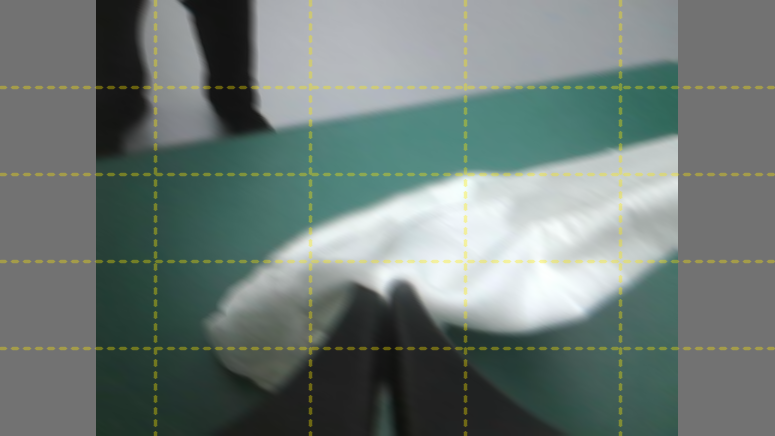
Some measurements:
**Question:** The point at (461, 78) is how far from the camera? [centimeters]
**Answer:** 168.0 centimeters

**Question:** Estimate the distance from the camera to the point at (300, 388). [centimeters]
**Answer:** 7.1 centimeters

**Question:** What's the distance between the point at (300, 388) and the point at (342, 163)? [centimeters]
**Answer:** 40.4 centimeters

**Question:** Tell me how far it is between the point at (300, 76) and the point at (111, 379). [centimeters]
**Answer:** 130.4 centimeters

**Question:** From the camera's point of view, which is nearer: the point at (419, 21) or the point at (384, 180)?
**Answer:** The point at (384, 180)

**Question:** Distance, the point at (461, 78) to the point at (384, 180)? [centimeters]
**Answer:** 131.4 centimeters

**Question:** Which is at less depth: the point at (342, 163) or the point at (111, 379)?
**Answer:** The point at (111, 379)

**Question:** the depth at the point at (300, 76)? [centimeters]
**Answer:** 151.4 centimeters

